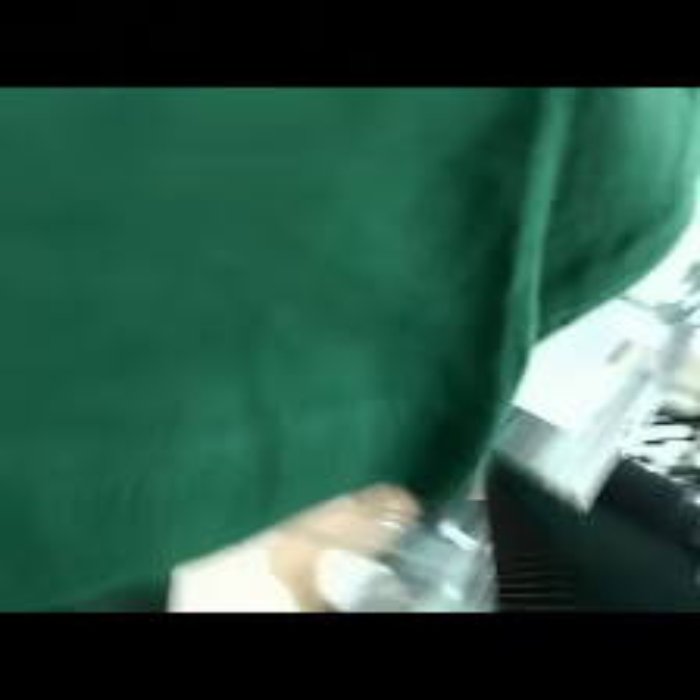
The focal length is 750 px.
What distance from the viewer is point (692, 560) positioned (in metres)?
0.591

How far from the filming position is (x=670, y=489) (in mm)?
625

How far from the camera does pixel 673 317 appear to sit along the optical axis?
2.107ft

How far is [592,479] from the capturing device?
0.620 m

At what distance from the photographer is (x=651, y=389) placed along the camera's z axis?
678 mm

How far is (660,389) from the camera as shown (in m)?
0.709
